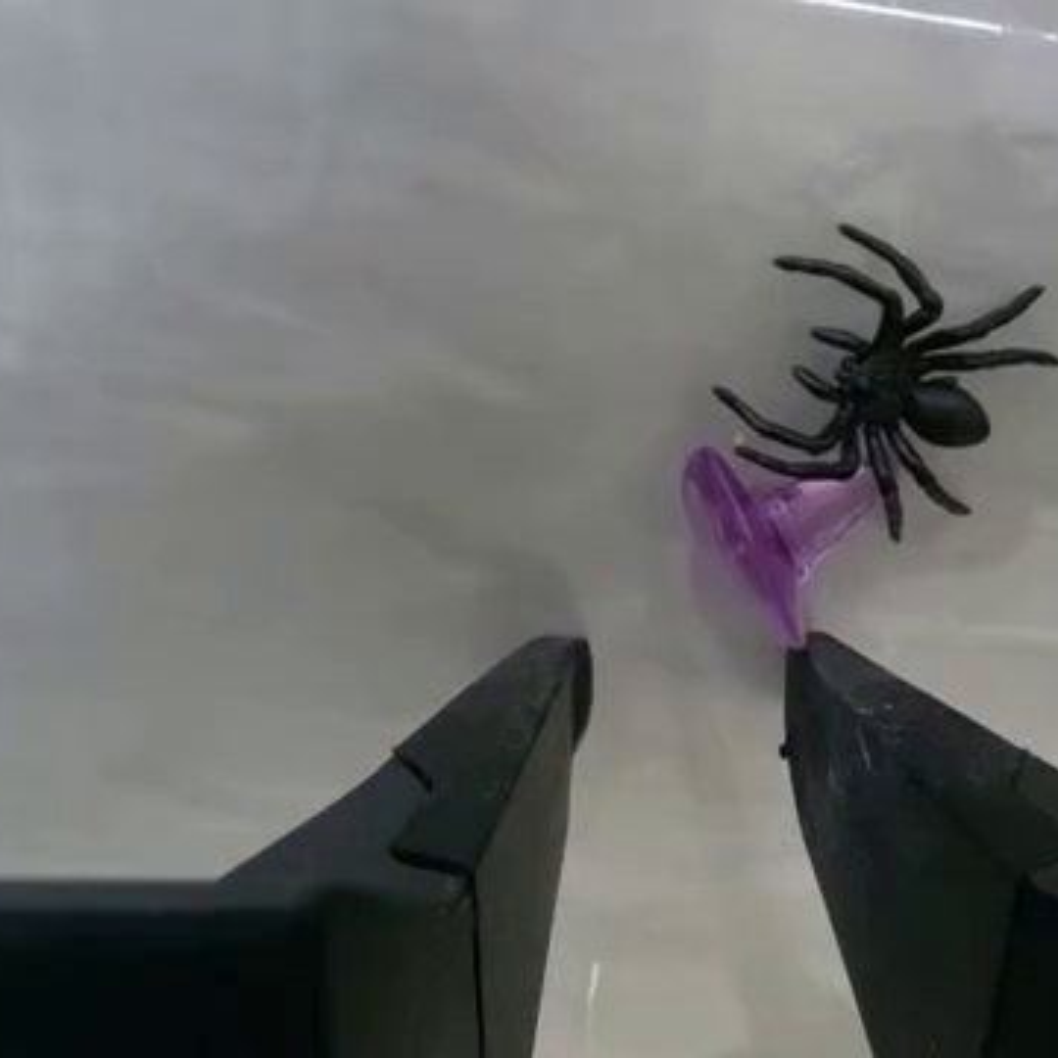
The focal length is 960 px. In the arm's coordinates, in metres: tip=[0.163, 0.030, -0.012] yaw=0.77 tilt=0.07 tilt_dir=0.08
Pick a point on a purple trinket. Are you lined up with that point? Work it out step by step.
Purple trinket: pixel (768, 530)
Where the gripper would land: (703, 687)
Offset right in the picture ~ 0.005 m
Offset up in the picture ~ 0.022 m
Picture right, in the arm's axes = (cos(yaw), sin(yaw)) = (cos(0.77), sin(0.77)) = (0.718, 0.696)
Picture up, in the arm's axes = (-sin(yaw), cos(yaw)) = (-0.696, 0.718)
Move = offset right * picture right + offset up * picture up = 0.005 * (0.718, 0.696) + 0.022 * (-0.696, 0.718) = (-0.012, 0.019) m
Goal = tip + move = (0.163, 0.030) + (-0.012, 0.019) = (0.151, 0.049) m
Distance to move = sqrt((-0.012)**2 + 0.019**2) = 0.022 m
Lined up (within 0.02 m)? 0.022 >= 0.02, so no
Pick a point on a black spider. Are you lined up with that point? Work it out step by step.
Black spider: pixel (894, 377)
Where the gripper would land: (703, 687)
Offset right in the picture ~ 0.017 m
Offset up in the picture ~ 0.036 m
Picture right, in the arm's axes = (cos(yaw), sin(yaw)) = (cos(0.77), sin(0.77)) = (0.718, 0.696)
Picture up, in the arm's axes = (-sin(yaw), cos(yaw)) = (-0.696, 0.718)
Move = offset right * picture right + offset up * picture up = 0.017 * (0.718, 0.696) + 0.036 * (-0.696, 0.718) = (-0.013, 0.038) m
Goal = tip + move = (0.163, 0.030) + (-0.013, 0.038) = (0.150, 0.068) m
Distance to move = sqrt((-0.013)**2 + 0.038**2) = 0.040 m
Lined up (within 0.02 m)? 0.040 >= 0.02, so no
